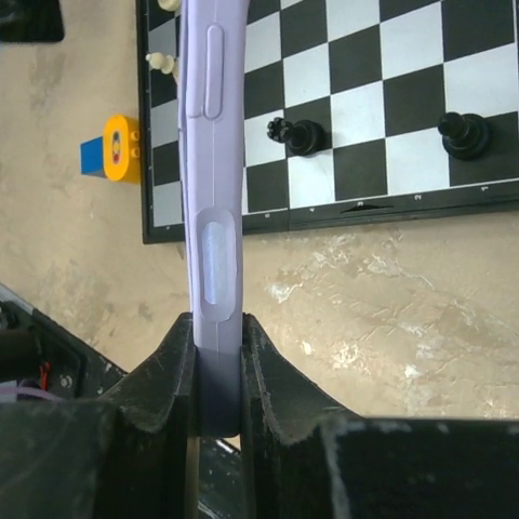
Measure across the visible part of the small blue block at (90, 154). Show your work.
True size ~ 3.5 cm
Edges: (90, 140), (92, 175)
Size in the image = sqrt((92 - 90)**2 + (175 - 140)**2) = 35 px
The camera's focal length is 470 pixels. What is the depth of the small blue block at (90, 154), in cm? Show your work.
Distance from the camera = focal length * true size / size in the image = 470 * 3.5 / 35 = 47.0 cm
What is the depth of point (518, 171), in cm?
24.1
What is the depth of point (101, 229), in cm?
51.2
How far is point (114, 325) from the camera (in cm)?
49.9
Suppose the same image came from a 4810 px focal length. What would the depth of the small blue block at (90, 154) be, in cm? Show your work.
Distance from the camera = focal length * true size / size in the image = 4810 * 3.5 / 35 = 481.0 cm
